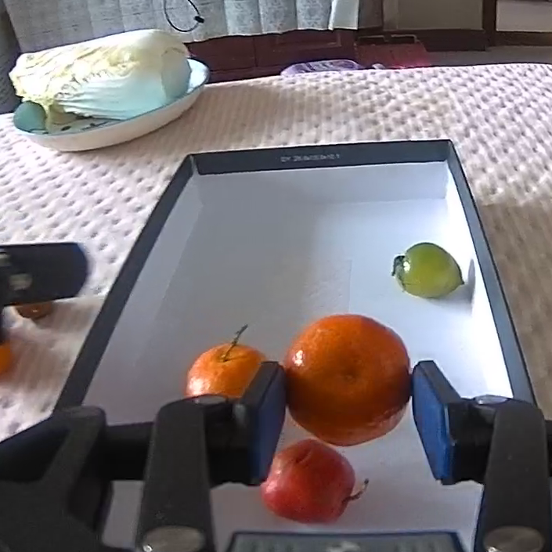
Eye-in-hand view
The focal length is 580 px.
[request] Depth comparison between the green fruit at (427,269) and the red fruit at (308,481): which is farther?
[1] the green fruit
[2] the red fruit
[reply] 1
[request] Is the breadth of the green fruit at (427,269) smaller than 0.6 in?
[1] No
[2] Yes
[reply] 1
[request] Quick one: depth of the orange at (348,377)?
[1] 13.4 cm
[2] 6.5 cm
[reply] 1
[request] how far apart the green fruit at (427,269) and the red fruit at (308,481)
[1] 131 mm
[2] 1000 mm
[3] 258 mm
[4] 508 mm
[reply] 1
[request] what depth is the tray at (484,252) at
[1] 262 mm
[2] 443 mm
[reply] 1
